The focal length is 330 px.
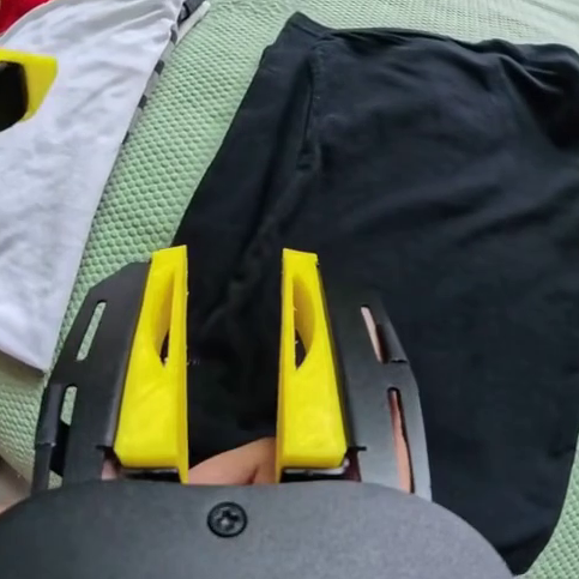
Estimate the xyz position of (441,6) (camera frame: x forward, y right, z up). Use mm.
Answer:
(300, 201, 333)

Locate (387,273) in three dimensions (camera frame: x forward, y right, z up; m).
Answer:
(0.214, 0.064, 0.010)

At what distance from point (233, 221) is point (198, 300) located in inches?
2.26

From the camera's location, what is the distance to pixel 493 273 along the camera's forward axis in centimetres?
21.2

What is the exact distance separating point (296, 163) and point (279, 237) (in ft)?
0.182

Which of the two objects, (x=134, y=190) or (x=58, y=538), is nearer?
(x=58, y=538)

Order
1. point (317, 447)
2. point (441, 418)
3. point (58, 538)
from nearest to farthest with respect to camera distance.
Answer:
1. point (58, 538)
2. point (317, 447)
3. point (441, 418)

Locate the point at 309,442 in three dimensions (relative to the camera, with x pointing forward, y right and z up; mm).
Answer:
(66, 5, -32)

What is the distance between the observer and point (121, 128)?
0.742 ft

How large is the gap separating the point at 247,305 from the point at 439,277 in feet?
0.419

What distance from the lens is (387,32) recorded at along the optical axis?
0.247 m

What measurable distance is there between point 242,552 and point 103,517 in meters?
0.024

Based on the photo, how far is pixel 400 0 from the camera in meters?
0.302

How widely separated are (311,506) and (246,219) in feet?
0.619

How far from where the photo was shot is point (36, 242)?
0.699 ft

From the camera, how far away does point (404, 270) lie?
214 millimetres

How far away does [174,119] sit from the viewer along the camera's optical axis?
25.7 cm

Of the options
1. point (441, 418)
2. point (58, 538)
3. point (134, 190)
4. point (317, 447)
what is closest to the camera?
point (58, 538)

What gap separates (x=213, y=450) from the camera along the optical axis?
0.650 ft

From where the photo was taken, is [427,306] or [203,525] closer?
[203,525]

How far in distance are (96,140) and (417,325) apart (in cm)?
27.4

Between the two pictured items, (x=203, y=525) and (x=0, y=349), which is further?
(x=0, y=349)

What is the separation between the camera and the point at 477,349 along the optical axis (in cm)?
20.6
